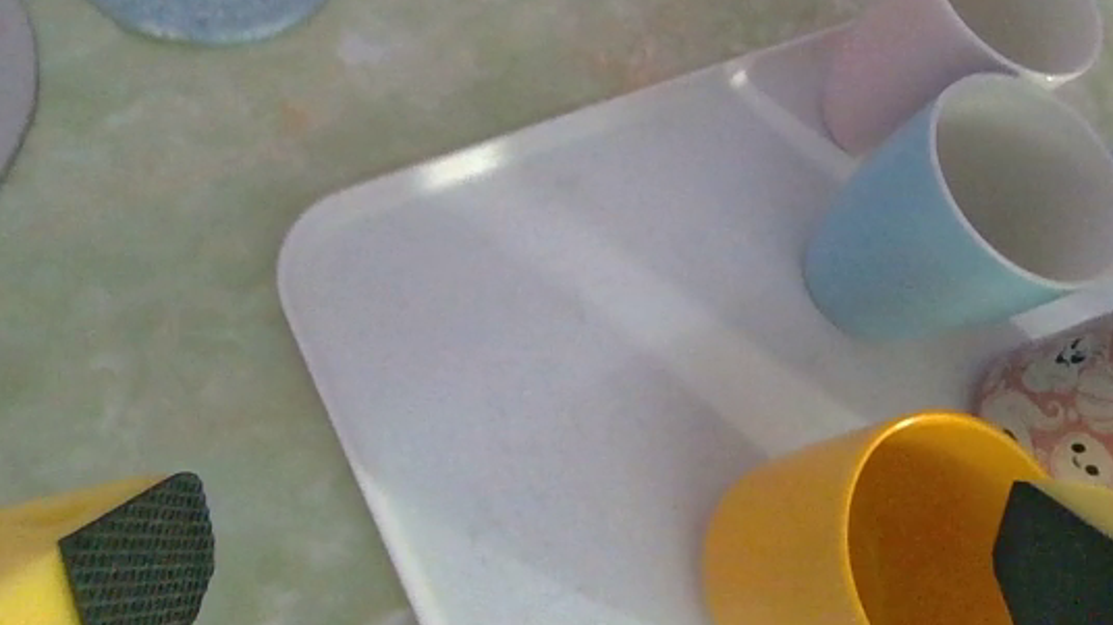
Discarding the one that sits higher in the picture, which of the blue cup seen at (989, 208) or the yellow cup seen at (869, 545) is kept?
The yellow cup
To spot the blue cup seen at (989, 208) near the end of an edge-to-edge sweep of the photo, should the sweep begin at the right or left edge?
Left
